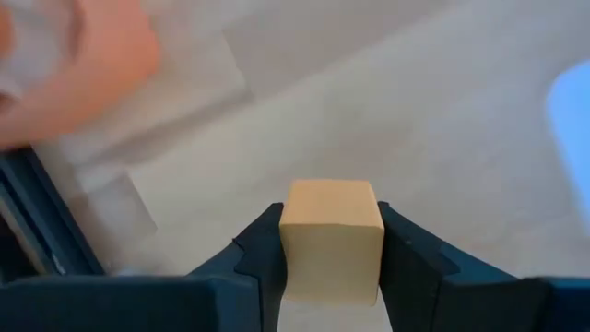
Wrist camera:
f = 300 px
The 3D distance between the tan block at (x=331, y=234) and the spot at pixel (x=322, y=207) comes to 1.0cm.
From the viewpoint of this photo, the tan block at (x=331, y=234) is 8.1cm away.
In camera coordinates, the spot at pixel (x=518, y=77) has a depth of 17.5cm.
Taking depth into account, the spot at pixel (x=518, y=77) and the spot at pixel (x=567, y=220) are 9.6cm apart.
Seen from the camera, the spot at pixel (x=189, y=14) lies at a depth of 18.7cm.
From the viewpoint of this photo, the spot at pixel (x=531, y=46) is 17.1cm away.
A straight line from the spot at pixel (x=531, y=46) to the spot at pixel (x=194, y=53) would be 20.3cm long.
From the lens, the spot at pixel (x=567, y=220) is about 18.6cm away.
